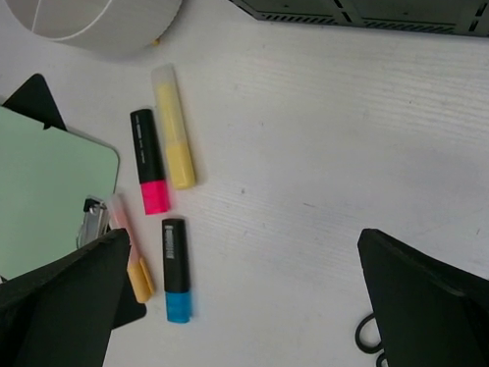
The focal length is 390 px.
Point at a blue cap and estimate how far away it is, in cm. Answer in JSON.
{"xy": [178, 300], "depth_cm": 38.4}
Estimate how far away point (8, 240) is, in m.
0.488
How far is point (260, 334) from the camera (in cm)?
36.6
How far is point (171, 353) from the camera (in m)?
0.414
